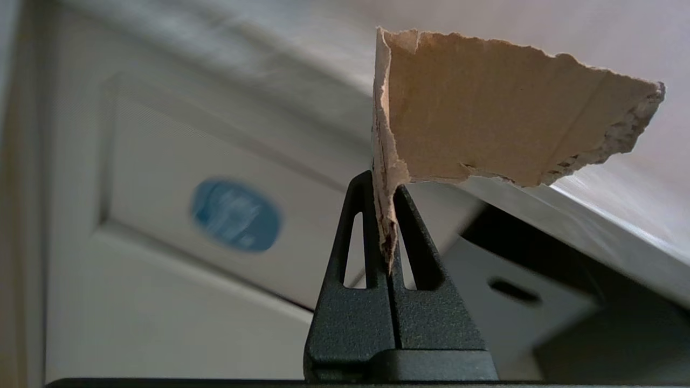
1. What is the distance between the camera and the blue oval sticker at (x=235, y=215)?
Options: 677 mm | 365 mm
365 mm
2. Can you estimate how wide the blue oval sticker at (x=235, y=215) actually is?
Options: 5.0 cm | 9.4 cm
9.4 cm
